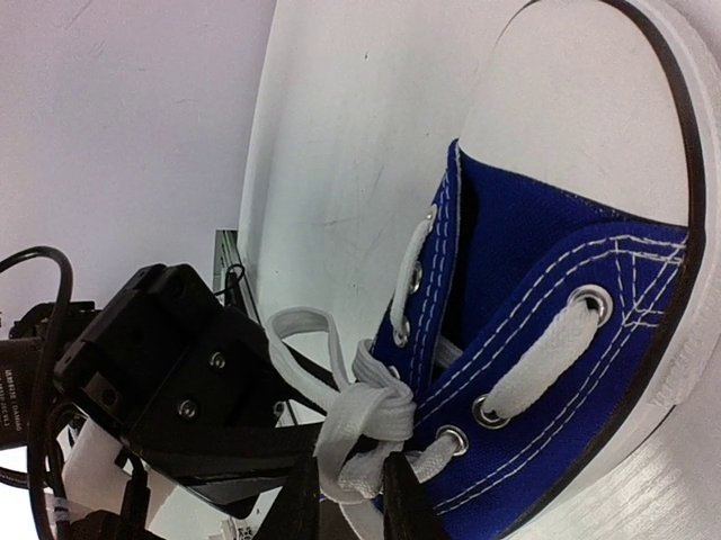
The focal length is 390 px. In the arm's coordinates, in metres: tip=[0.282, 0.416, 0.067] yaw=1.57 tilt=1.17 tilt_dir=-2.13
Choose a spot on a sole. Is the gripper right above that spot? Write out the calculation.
Sole: pixel (684, 345)
Spot straight below the gripper: (361, 464)
Error right in the image ≈ 0.063 m
Error up in the image ≈ 0.033 m
Image right, in the arm's axes = (cos(yaw), sin(yaw)) = (cos(1.57), sin(1.57)) = (0.001, 1.000)
Image up, in the arm's axes = (-sin(yaw), cos(yaw)) = (-1.000, 0.001)
Move = error right * image right + error up * image up = 0.063 * (0.001, 1.000) + 0.033 * (-1.000, 0.001) = (-0.033, 0.063) m
Goal = tip + move = (0.282, 0.416) + (-0.033, 0.063) = (0.249, 0.479) m
Distance to move = sqrt((-0.033)^2 + 0.063^2) = 0.071 m
Lined up (within 0.02 m)? 0.071 >= 0.02, so no
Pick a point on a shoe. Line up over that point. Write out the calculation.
Shoe: pixel (549, 325)
Spot straight below the gripper: (361, 464)
Error right in the image ≈ 0.041 m
Error up in the image ≈ 0.039 m
Image right, in the arm's axes = (cos(yaw), sin(yaw)) = (cos(1.57), sin(1.57)) = (0.001, 1.000)
Image up, in the arm's axes = (-sin(yaw), cos(yaw)) = (-1.000, 0.001)
Move = error right * image right + error up * image up = 0.041 * (0.001, 1.000) + 0.039 * (-1.000, 0.001) = (-0.039, 0.041) m
Goal = tip + move = (0.282, 0.416) + (-0.039, 0.041) = (0.243, 0.457) m
Distance to move = sqrt((-0.039)^2 + 0.041^2) = 0.057 m
Lined up to begin with (within 0.02 m)? 0.057 >= 0.02, so no
